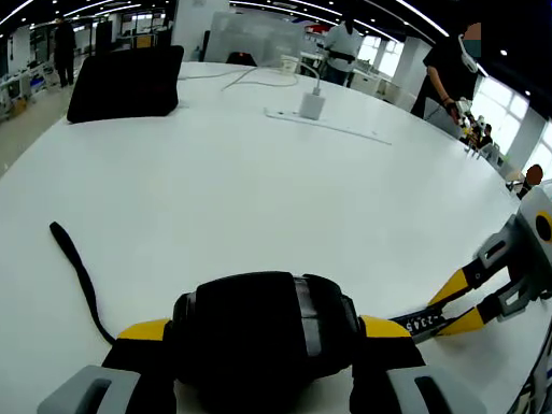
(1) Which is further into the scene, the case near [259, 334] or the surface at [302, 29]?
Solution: The surface at [302, 29]
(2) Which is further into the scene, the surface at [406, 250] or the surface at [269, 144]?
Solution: The surface at [269, 144]
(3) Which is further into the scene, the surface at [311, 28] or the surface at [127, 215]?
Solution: The surface at [311, 28]
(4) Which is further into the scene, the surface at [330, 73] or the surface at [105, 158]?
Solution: The surface at [330, 73]
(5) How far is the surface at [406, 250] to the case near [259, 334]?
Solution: 23 centimeters
